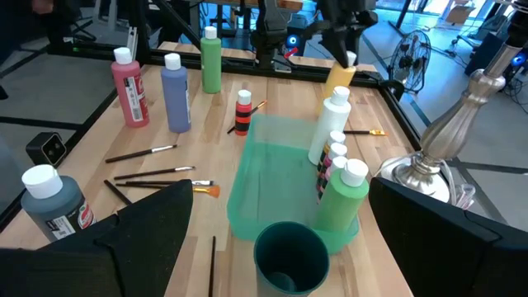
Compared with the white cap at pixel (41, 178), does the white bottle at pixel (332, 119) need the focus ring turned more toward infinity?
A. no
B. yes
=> B
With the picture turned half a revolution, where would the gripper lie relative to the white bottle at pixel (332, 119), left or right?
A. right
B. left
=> A
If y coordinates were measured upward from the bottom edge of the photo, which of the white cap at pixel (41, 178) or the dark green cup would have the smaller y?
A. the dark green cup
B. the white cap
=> A
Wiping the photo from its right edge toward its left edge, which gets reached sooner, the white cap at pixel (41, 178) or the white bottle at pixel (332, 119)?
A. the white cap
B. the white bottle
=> B
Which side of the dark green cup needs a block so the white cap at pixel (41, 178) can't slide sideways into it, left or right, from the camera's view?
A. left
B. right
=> A
